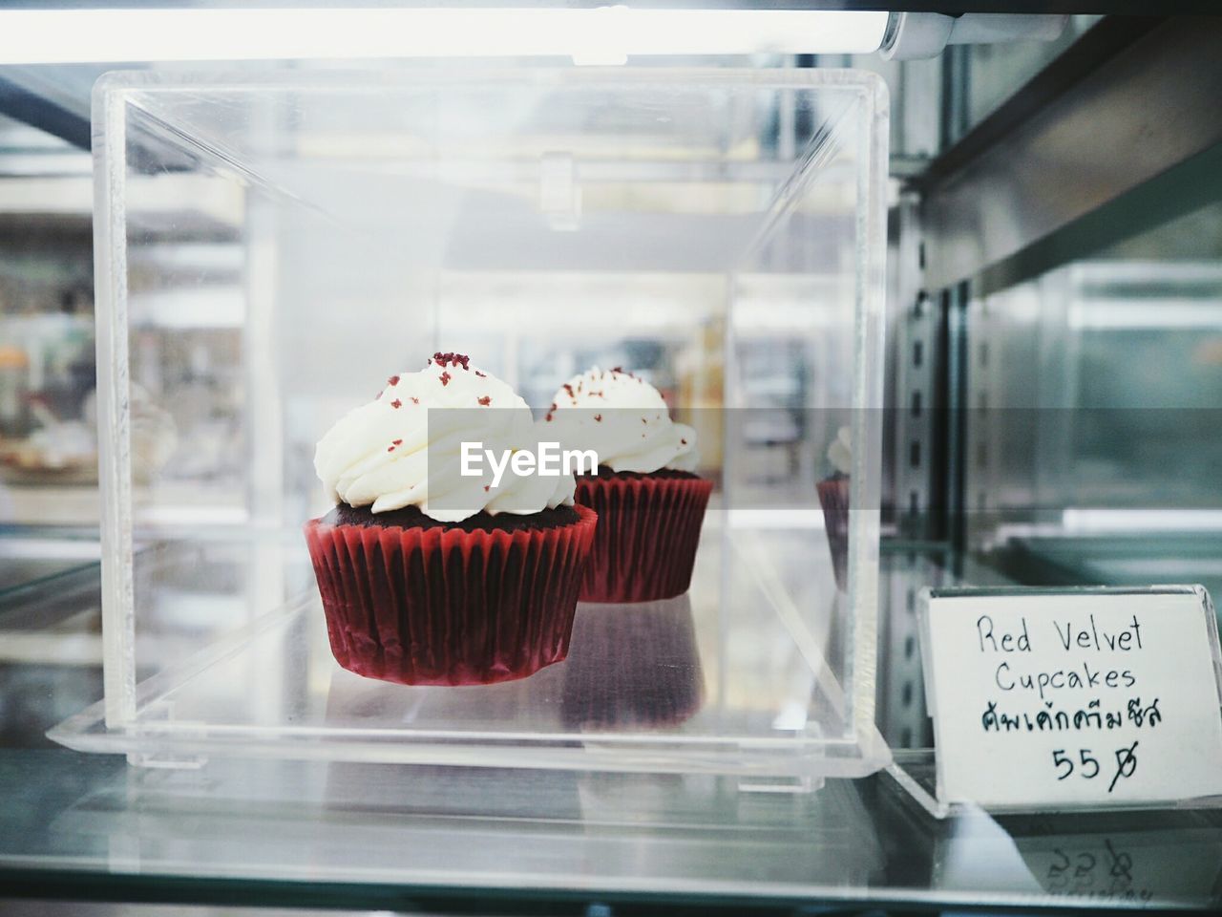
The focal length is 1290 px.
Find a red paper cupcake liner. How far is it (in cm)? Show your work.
Location: (450, 598)
Edges: (323, 601), (575, 596)
Span in the image = √((575 - 323)² + (601 - 596)²) = 252 px
Physical span ≈ 6.2 cm
Distance = focal length · physical span / span in the image = 1290 · 6.2 / 252 = 31.7 cm
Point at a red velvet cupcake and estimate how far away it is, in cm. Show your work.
Location: (443, 540)
Edges: (406, 373), (479, 684)
Span in the image = √((479 - 406)² + (684 - 373)²) = 319 px
Physical span ≈ 7.9 cm
Distance = focal length · physical span / span in the image = 1290 · 7.9 / 319 = 31.9 cm
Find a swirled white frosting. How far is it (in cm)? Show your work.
Location: (436, 435)
Edges: (319, 444), (573, 479)
Span in the image = √((573 - 319)² + (479 - 444)²) = 256 px
Physical span ≈ 6.3 cm
Distance = focal length · physical span / span in the image = 1290 · 6.3 / 256 = 31.7 cm
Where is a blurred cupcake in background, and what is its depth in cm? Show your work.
Location: (632, 484)
Edges: (605, 372), (659, 597)
Span in the image = √((659 - 605)² + (597 - 372)²) = 231 px
Physical span ≈ 7.3 cm
Distance = focal length · physical span / span in the image = 1290 · 7.3 / 231 = 40.8 cm
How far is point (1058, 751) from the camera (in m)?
0.265
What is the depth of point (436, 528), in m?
0.314
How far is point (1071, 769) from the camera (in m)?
0.264
